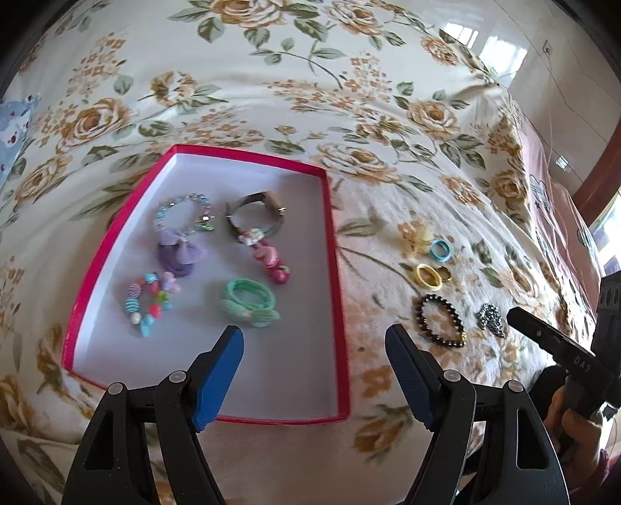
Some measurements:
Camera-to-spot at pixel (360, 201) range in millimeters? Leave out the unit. 317
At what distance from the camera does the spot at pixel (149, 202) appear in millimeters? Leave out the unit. 218
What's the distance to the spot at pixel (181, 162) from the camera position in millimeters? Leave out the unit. 263
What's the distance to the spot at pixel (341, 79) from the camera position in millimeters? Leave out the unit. 436
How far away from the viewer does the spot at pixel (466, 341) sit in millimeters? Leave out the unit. 218
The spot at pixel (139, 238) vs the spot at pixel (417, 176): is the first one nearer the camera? yep
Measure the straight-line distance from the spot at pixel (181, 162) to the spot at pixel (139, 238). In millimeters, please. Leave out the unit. 133
